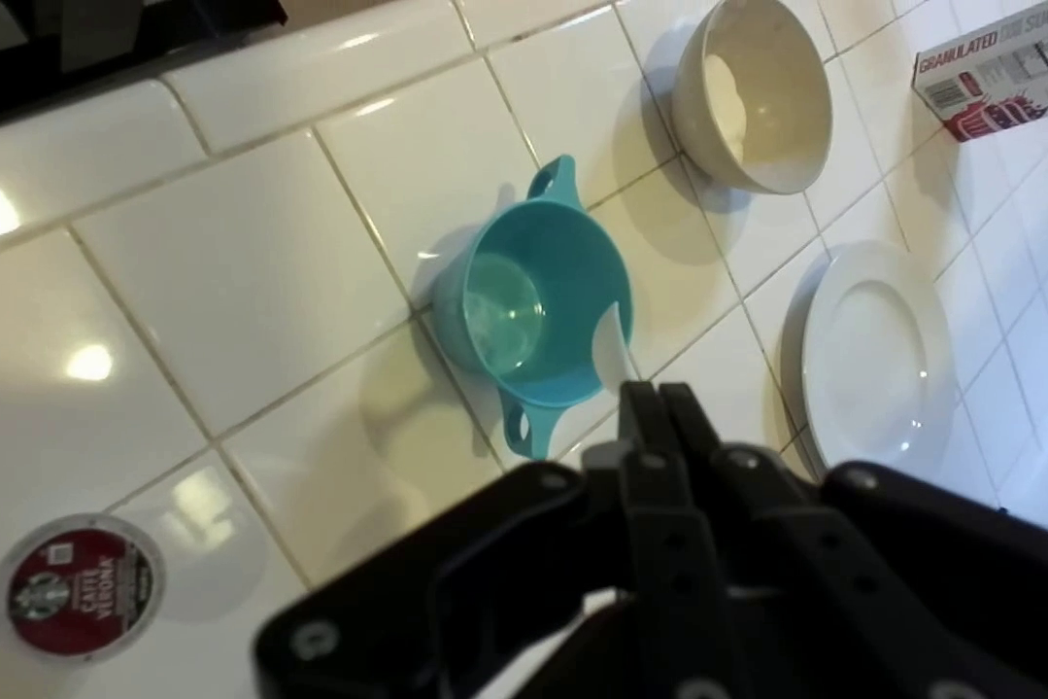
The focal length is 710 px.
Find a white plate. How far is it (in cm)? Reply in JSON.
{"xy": [879, 361], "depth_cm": 57.5}
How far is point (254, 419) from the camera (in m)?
0.312
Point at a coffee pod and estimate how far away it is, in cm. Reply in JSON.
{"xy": [81, 588], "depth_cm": 23.4}
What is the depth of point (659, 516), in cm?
10.3
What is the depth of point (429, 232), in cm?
36.5
